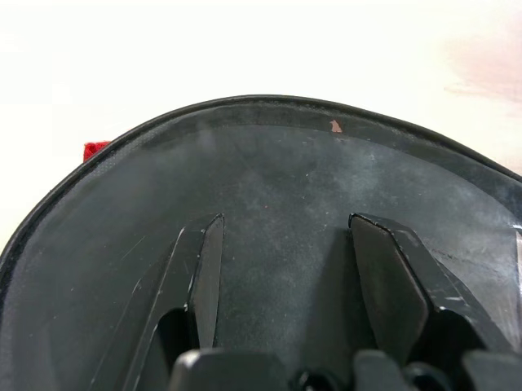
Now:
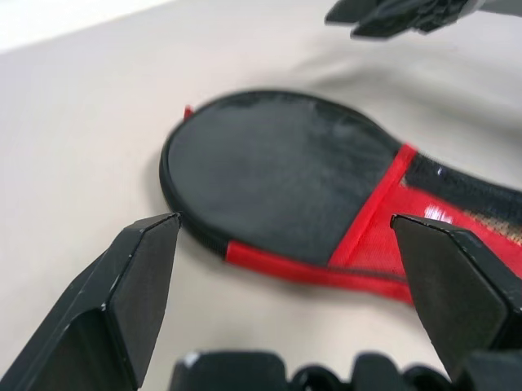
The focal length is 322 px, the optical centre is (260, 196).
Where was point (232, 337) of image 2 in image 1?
out of view
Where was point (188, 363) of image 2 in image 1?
on the gripper
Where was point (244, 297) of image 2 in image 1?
out of view
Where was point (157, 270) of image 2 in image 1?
on the gripper
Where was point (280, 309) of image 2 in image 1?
out of view
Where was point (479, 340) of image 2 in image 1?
on the gripper
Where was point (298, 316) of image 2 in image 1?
out of view
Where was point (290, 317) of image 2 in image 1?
out of view
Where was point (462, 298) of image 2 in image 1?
on the gripper
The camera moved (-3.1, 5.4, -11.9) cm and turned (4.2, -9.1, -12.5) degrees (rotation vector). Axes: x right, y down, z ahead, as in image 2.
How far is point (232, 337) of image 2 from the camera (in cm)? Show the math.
Same point in image 1: out of view, so can't triangulate
Depth by eye ≈ 15.7 cm
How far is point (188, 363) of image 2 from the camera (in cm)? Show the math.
Same point in image 1: it moves with the camera, so can't triangulate
Depth by eye ≈ 4.9 cm
